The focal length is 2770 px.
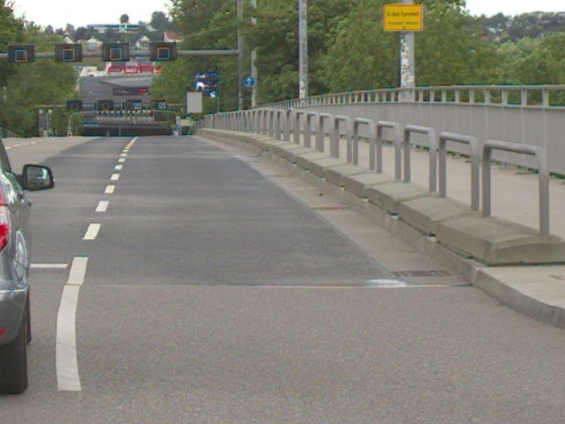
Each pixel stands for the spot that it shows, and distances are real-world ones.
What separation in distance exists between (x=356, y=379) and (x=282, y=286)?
669 cm

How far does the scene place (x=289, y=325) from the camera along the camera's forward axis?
59.5 ft

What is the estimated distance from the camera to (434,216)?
28343 millimetres

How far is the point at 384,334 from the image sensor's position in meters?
17.5

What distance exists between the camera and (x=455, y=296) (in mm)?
20892

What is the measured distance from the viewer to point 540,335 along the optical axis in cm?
1757

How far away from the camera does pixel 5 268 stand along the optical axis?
12.8 meters

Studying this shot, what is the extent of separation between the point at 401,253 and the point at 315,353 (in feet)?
32.3

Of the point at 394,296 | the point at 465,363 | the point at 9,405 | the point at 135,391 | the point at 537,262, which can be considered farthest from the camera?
the point at 537,262

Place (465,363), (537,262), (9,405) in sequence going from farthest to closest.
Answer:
(537,262)
(465,363)
(9,405)

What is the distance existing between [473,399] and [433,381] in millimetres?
810

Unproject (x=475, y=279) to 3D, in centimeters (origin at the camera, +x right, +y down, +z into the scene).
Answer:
(159, 55, 2291)

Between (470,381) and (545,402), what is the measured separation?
949mm

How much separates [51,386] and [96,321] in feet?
14.3

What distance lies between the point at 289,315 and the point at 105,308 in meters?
1.49

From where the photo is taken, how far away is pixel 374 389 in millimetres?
14479

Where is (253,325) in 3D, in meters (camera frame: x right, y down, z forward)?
(-0.20, 0.74, 18.18)

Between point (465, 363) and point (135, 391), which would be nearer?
point (135, 391)

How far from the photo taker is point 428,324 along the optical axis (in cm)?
1840

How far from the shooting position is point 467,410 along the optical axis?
1357cm

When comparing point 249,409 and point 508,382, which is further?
point 508,382

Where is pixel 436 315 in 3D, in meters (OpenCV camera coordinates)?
(1.05, 0.70, 18.96)
